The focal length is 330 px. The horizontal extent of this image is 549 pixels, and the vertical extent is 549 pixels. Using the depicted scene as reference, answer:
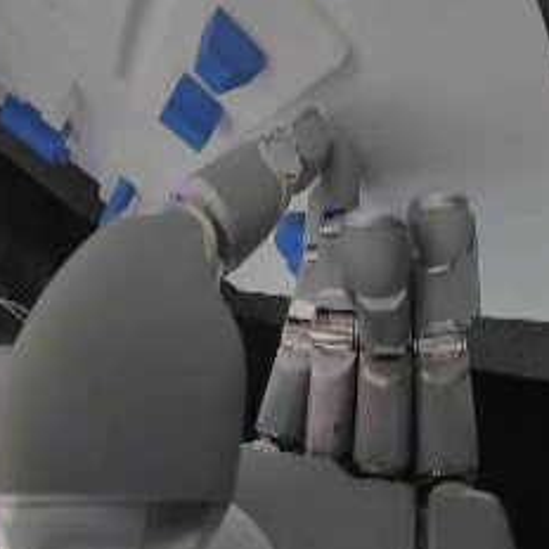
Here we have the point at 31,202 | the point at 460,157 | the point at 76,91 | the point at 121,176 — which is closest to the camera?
the point at 460,157

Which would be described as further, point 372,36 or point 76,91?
point 76,91

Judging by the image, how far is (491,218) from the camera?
0.395 feet

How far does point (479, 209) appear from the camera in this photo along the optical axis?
121 millimetres

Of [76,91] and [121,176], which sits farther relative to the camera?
[121,176]

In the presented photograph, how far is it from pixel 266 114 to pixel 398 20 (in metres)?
0.059

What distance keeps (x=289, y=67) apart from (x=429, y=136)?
5.4 cm

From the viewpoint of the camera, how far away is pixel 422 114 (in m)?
0.100

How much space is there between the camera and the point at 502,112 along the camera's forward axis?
8.3cm

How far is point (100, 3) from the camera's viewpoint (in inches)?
3.88

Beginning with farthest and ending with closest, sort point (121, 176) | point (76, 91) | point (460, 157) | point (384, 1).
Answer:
point (121, 176), point (76, 91), point (460, 157), point (384, 1)

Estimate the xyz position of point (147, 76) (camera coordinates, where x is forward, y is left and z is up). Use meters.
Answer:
(0.138, 0.062, 0.079)

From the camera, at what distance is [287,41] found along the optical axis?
3.49 inches

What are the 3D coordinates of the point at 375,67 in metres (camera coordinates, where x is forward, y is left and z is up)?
(0.093, -0.034, 0.054)

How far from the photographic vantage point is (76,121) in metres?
0.220

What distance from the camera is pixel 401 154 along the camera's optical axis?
0.118 metres

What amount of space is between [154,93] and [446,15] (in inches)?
5.23

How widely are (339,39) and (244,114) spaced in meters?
0.051

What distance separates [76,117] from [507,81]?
0.903ft

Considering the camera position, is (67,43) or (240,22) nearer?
(240,22)

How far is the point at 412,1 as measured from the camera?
0.233 ft

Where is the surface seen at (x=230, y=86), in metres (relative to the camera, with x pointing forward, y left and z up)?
(0.091, 0.013, 0.047)
